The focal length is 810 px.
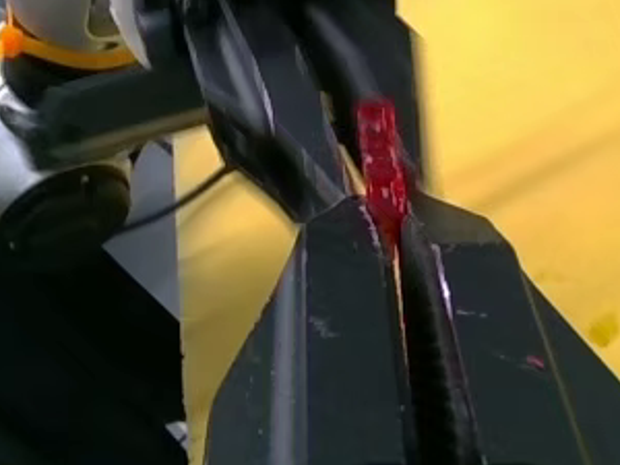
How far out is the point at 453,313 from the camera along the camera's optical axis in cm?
6.9

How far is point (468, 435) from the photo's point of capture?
6.2cm

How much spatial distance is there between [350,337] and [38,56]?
0.253m

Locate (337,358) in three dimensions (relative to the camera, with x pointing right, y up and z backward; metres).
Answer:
(0.002, -0.010, -0.065)

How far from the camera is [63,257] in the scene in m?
0.367

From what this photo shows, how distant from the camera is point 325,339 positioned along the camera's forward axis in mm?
66

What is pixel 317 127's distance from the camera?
0.123 meters

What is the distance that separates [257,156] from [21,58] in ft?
0.628

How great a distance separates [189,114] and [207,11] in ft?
0.074

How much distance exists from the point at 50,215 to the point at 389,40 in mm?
240

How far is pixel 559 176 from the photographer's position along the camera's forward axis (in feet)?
1.128

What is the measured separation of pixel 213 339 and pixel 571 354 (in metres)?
0.340

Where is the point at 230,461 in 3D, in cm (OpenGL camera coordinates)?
(-0.6, -1.7, -6.2)

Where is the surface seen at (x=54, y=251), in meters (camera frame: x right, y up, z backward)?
(-0.113, -0.008, -0.359)

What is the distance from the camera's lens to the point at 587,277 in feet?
1.012

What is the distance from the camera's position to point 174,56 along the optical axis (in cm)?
16.6

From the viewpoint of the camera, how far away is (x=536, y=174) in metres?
0.351

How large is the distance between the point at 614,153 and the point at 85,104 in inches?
9.66
